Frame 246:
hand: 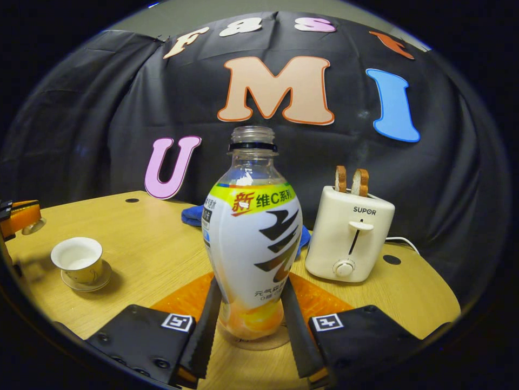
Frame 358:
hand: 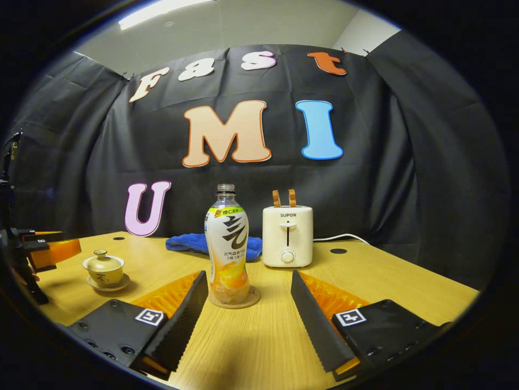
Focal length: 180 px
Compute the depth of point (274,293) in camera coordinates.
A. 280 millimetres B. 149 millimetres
A.
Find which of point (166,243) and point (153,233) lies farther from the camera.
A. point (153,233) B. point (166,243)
A.
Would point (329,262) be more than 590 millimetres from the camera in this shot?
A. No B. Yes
A.
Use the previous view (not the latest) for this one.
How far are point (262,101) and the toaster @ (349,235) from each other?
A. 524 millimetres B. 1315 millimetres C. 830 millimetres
A.
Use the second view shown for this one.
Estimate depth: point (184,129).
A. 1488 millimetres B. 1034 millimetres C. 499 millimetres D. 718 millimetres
D.
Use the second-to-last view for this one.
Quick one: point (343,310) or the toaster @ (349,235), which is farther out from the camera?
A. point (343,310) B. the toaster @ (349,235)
B.
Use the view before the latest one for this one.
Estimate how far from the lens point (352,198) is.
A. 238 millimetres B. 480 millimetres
A.
